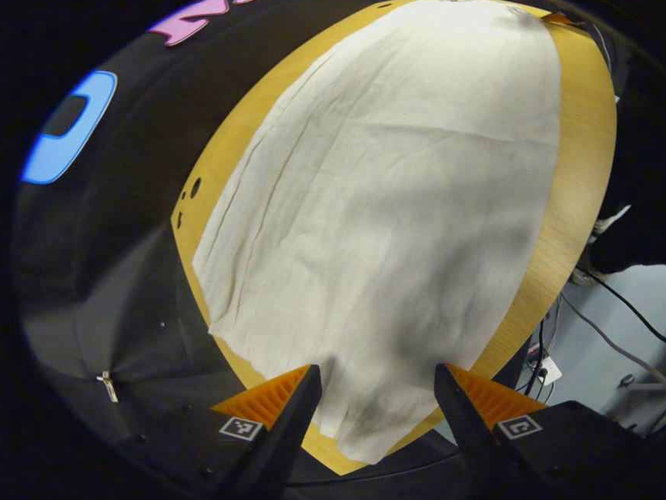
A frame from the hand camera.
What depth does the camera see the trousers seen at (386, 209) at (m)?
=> Around 0.181m.
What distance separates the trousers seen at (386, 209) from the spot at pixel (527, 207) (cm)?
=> Around 10.3cm.
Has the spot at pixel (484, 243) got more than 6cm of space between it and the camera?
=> Yes.
